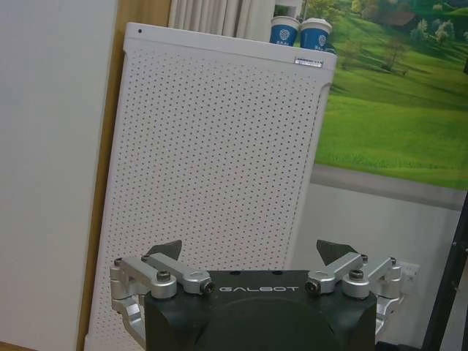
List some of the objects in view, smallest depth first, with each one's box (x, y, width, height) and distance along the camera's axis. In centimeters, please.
- white perforated panel: [87, 25, 246, 325], 76.2 cm
- blue paper cup: [301, 18, 31, 32], 80.7 cm
- blue paper cup: [270, 16, 30, 30], 82.3 cm
- white curtain: [169, 0, 106, 42], 104.8 cm
- black metal pole: [421, 195, 47, 156], 107.2 cm
- green landscape picture: [303, 0, 165, 189], 114.9 cm
- white wall socket: [399, 261, 21, 34], 119.6 cm

